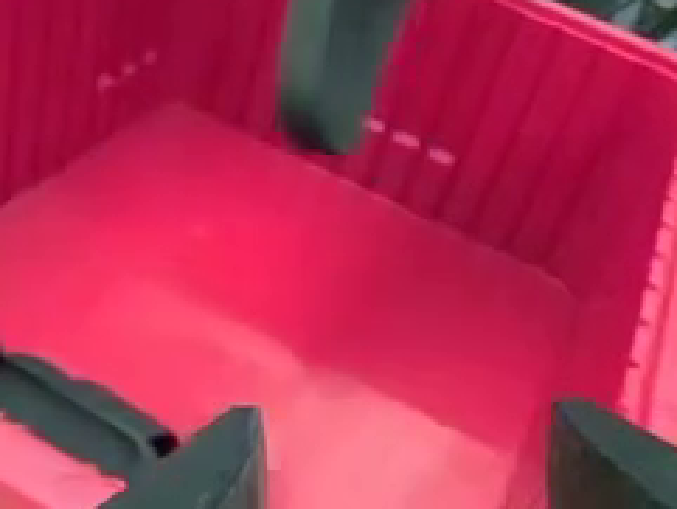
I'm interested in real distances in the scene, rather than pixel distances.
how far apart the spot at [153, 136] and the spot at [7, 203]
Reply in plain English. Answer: roughly 162 mm
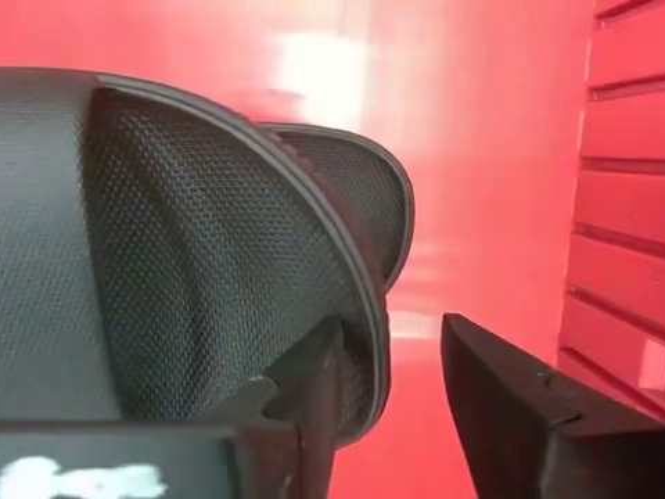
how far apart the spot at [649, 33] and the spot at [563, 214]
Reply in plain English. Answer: roughly 85 mm
